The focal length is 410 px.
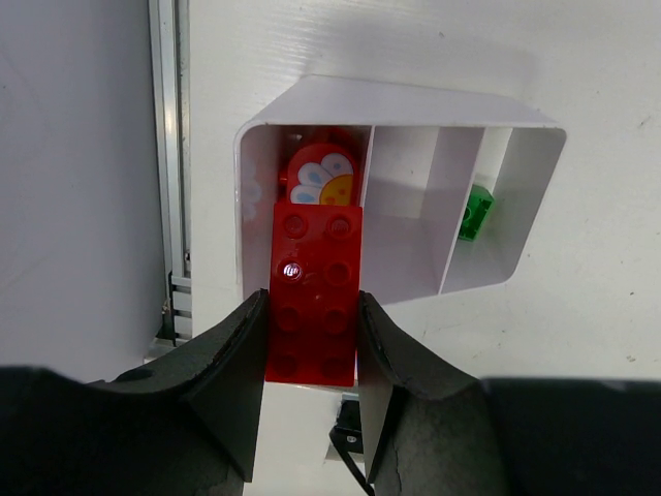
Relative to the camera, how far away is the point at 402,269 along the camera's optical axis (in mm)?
235

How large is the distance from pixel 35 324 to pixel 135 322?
0.126 m

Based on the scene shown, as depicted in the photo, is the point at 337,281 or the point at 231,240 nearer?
the point at 337,281

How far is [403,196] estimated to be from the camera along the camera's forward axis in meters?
0.287

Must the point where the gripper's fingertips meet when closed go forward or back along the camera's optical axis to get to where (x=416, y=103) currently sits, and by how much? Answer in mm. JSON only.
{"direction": "forward", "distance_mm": 43}

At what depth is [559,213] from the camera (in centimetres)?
28.7

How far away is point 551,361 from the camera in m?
0.361

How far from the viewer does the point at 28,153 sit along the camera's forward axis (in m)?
0.197

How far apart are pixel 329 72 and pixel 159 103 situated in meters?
0.130

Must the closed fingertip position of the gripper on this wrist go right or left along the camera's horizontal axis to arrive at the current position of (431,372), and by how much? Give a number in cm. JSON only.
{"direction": "right", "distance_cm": 2.5}

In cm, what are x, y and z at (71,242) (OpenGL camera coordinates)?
(-15.6, 0.5, -24.3)

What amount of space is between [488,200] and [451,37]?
0.102 meters

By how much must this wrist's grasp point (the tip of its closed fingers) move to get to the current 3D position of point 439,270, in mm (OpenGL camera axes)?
(66, 7, -70)

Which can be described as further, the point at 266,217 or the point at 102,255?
the point at 102,255

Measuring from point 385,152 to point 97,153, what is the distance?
184 mm

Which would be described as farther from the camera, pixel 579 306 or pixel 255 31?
pixel 579 306

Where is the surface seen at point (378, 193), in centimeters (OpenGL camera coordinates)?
(3.5, 4.0, -28.7)

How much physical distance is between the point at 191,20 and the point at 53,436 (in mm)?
263

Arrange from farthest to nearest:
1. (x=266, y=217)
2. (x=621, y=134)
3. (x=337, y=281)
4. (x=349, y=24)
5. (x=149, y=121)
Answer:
1. (x=149, y=121)
2. (x=621, y=134)
3. (x=349, y=24)
4. (x=266, y=217)
5. (x=337, y=281)

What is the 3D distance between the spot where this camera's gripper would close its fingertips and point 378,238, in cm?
12.5

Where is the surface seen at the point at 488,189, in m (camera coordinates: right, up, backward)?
(0.110, 0.042, -0.280)

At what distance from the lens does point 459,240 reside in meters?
0.275

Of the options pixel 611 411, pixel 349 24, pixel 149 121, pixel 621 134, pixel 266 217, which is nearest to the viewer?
pixel 611 411

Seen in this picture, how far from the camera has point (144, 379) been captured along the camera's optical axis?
6.9 centimetres

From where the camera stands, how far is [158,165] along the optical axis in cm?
32.3

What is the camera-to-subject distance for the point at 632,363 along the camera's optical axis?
355 millimetres

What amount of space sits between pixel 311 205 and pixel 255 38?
0.160 m
